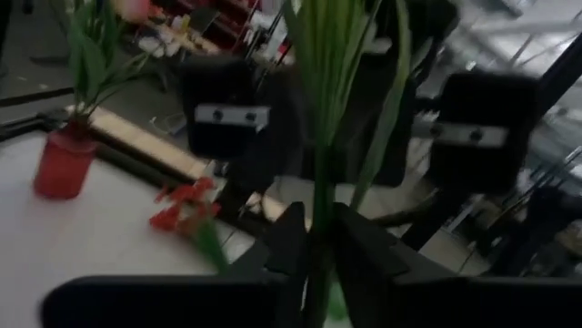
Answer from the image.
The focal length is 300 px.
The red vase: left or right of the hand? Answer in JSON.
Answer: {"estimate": "left"}
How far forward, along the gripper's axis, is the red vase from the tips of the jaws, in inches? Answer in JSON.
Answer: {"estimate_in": 10.7}
